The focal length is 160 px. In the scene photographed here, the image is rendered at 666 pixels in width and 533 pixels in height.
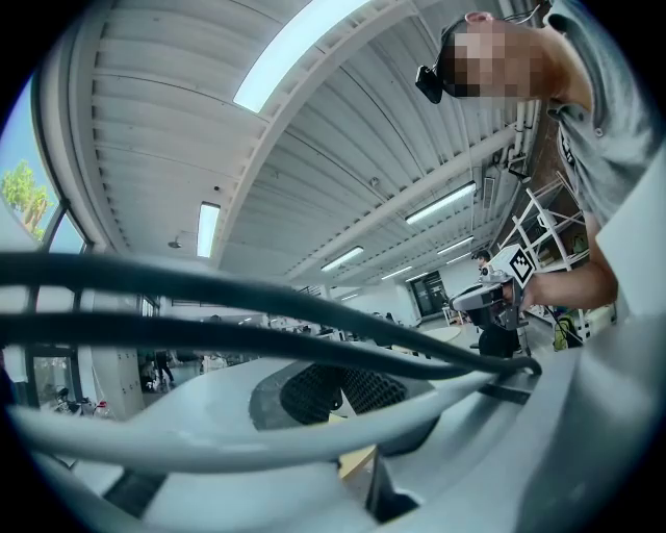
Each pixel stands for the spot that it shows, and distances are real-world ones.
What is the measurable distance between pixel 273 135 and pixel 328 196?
1.121 m

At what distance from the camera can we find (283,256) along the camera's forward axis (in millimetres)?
3364

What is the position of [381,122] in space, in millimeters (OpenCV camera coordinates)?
(446, -1419, 1192)

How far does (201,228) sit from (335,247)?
2314 mm

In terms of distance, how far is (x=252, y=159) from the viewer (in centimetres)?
115.3

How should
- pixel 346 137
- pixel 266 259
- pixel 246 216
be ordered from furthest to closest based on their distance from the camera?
pixel 266 259 → pixel 246 216 → pixel 346 137

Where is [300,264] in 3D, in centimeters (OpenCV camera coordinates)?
(-91.0, -2.7, 391.4)

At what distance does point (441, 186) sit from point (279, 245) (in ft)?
10.157

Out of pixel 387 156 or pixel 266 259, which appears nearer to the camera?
pixel 387 156

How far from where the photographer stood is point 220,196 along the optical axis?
1.544m

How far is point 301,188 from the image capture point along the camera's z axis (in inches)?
71.89

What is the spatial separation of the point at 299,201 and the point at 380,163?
1155 mm

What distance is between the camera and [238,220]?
2.021 m

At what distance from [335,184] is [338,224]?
89.4cm

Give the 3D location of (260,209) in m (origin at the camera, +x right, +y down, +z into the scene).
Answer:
(-1.037, -0.775, 1.968)

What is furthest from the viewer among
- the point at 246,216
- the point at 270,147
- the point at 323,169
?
the point at 246,216

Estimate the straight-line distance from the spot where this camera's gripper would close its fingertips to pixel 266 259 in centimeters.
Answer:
358.0

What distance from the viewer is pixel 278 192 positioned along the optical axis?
1780 mm

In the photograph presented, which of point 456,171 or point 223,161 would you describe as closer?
point 223,161

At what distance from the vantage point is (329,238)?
3.104 m

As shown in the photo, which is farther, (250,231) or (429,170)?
(250,231)

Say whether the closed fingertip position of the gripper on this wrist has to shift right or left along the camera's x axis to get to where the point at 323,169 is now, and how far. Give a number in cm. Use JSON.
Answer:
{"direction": "left", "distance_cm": 15.7}

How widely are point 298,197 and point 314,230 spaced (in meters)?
0.845

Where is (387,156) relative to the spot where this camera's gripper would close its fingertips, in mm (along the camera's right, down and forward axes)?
(603, -1355, 1485)

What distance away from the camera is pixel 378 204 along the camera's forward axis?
2412mm

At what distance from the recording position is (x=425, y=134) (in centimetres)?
132.4
